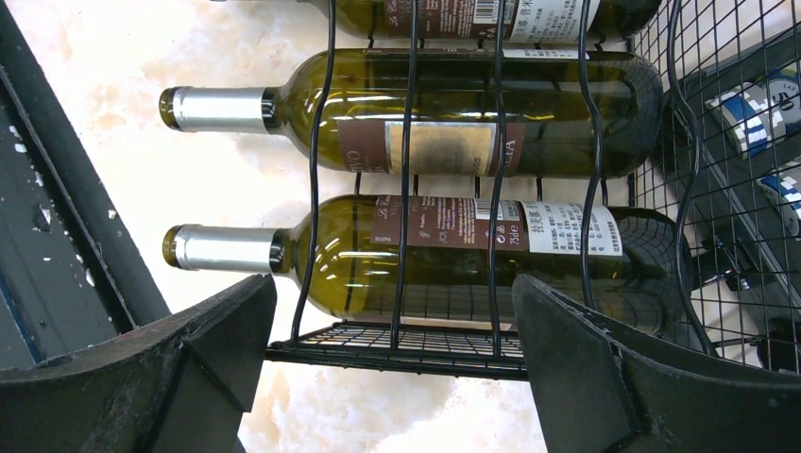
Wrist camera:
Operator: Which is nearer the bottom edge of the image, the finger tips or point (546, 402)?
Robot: Point (546, 402) is closer to the bottom edge than the finger tips.
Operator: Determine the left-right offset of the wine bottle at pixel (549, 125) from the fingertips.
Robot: It comes to 85mm to the right.
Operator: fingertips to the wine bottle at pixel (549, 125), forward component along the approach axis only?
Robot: Close to 106mm.
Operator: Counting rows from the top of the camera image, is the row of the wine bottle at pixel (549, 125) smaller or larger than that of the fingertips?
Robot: The row number is smaller for the wine bottle at pixel (549, 125).
